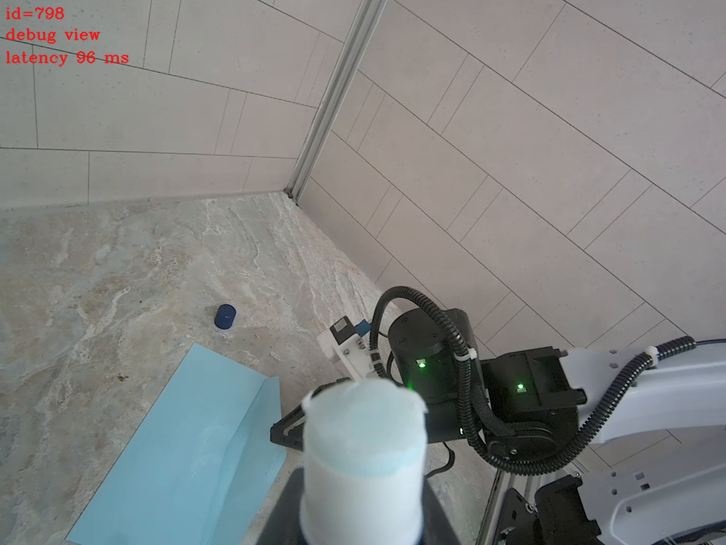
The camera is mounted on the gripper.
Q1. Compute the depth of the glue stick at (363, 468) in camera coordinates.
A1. 2.3 inches.

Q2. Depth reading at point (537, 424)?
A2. 11.1 inches.

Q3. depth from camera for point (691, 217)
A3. 21.8 inches.

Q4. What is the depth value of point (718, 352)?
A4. 10.7 inches.

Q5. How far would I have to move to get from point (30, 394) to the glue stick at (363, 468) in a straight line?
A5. 16.8 inches.

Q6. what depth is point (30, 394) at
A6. 12.6 inches.

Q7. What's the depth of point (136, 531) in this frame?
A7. 11.4 inches.

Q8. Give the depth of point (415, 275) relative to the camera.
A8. 31.6 inches.

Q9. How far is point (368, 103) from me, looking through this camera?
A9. 30.5 inches.

